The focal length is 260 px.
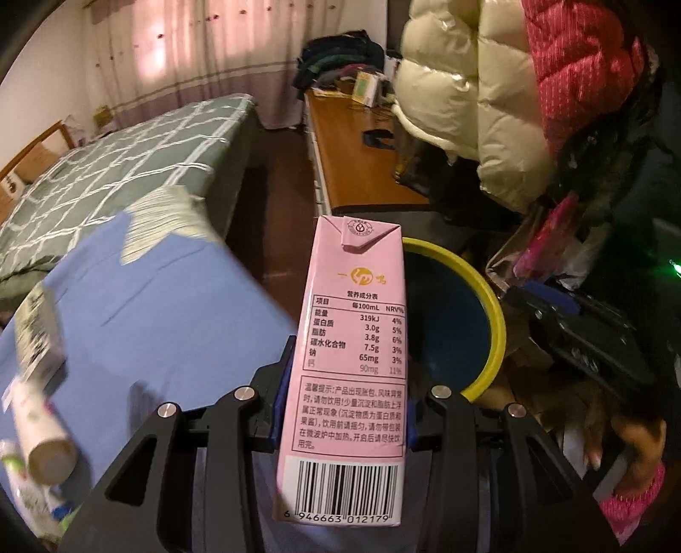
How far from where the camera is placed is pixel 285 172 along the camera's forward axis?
203.8cm

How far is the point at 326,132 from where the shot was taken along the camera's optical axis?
935 mm

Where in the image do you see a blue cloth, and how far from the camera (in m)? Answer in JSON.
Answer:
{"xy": [170, 319], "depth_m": 0.201}

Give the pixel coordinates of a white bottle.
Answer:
(42,438)

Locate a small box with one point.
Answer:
[36,336]

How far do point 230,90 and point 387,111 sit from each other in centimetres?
191.1

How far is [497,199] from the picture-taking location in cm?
29.9

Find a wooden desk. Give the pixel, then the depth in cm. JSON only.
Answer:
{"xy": [362, 170], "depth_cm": 72.0}

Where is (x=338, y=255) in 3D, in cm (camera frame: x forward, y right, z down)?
(10.5, 0.0, -1.0)

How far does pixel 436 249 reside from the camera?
34.0cm

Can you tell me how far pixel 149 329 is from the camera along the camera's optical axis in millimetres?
192

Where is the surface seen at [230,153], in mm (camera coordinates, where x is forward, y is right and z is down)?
(1083, -518, -613)

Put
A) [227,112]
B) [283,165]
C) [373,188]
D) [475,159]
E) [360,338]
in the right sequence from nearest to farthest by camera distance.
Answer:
[360,338] → [475,159] → [373,188] → [227,112] → [283,165]

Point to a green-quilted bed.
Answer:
(106, 170)

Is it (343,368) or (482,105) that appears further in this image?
(482,105)

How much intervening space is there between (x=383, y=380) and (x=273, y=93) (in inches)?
113.43

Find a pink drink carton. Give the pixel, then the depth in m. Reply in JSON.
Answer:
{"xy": [353, 340], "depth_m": 0.087}

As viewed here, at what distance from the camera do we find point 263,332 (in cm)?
20.3

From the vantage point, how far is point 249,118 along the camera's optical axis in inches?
56.44

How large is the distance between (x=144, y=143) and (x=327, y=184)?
4.168 ft

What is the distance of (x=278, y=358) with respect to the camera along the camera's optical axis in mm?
190

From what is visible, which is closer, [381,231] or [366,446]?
[366,446]

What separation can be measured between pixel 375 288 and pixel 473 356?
273mm
